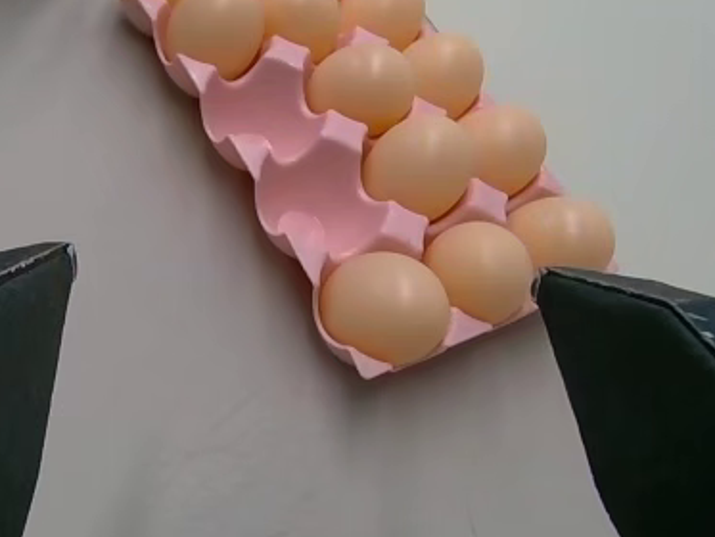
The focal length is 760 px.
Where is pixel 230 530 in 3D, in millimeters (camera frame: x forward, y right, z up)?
(207, -35, -72)

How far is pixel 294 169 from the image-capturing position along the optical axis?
283mm

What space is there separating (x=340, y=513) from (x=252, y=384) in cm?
4.7

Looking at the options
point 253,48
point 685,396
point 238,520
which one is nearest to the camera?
point 685,396

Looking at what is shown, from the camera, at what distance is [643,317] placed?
3.26 inches

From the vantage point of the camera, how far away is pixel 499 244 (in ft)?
0.90

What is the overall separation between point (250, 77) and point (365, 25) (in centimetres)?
7.4

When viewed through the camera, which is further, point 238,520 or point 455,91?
point 455,91

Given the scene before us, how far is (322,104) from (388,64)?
3.1 cm

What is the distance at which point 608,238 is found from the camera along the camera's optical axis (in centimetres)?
30.0

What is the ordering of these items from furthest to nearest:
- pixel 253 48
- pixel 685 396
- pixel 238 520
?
pixel 253 48 → pixel 238 520 → pixel 685 396

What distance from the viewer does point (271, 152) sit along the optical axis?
11.00 inches

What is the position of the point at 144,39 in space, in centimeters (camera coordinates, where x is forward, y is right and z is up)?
(33.0, -9.6, 10.4)

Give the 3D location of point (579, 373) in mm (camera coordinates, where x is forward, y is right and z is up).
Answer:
(98, 27, -13)

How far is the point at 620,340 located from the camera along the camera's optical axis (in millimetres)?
87

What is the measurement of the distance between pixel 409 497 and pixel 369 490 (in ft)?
0.04

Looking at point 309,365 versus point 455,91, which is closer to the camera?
point 309,365

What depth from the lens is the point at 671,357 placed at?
7.8cm

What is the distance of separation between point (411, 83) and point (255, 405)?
0.492 ft

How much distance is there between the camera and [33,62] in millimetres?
294

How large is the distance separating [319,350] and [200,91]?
4.39 inches

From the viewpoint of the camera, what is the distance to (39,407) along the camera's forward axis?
0.08 m

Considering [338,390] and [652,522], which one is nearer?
[652,522]
